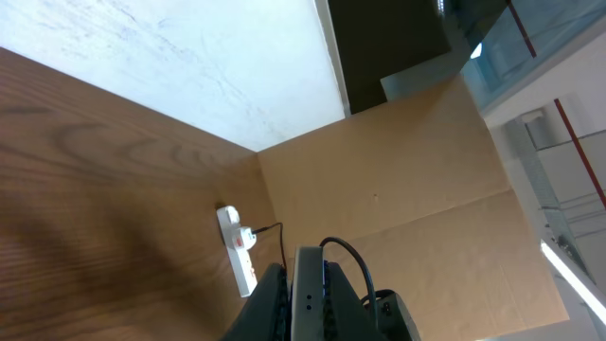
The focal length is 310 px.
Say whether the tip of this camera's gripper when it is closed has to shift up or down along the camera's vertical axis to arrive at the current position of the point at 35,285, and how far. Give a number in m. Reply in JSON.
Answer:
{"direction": "down", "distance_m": 0.079}

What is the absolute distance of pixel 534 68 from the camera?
1.612 meters

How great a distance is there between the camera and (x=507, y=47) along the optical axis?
2.789 metres

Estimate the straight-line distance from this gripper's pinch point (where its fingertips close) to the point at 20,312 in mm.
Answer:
335

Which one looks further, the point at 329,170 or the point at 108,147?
the point at 329,170

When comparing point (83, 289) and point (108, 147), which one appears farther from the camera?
point (108, 147)

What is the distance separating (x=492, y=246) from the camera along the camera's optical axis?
0.938 m

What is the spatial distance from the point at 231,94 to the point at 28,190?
1.222ft

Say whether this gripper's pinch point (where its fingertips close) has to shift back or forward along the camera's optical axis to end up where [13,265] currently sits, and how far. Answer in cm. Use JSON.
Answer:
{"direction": "forward", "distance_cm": 19.2}

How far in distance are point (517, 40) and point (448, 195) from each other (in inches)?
98.42

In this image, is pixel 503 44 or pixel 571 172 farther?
pixel 503 44

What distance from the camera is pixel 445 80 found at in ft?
3.344

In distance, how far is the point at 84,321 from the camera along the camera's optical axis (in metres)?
0.333

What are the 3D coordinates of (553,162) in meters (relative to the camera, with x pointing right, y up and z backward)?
(2.152, 0.072, -2.644)

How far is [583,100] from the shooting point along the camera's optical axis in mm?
2417

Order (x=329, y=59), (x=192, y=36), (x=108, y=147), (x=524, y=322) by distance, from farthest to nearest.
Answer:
(x=524, y=322) → (x=329, y=59) → (x=108, y=147) → (x=192, y=36)

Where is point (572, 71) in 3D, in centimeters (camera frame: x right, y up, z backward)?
(144.0, 53.6, -164.4)

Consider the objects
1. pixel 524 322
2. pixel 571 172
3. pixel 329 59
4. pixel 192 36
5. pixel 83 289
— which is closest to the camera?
pixel 83 289

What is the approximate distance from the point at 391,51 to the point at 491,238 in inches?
25.23

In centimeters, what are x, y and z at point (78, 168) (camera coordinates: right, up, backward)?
(-29.2, 0.3, -39.0)

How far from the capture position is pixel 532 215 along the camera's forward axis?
116.98 inches

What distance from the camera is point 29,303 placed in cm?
29.0

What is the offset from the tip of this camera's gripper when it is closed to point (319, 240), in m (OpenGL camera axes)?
(0.049, -0.206, -0.969)

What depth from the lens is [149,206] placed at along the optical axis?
495 millimetres

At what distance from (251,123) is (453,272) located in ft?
2.499

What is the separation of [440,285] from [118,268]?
902 millimetres

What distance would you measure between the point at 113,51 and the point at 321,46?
0.338 meters
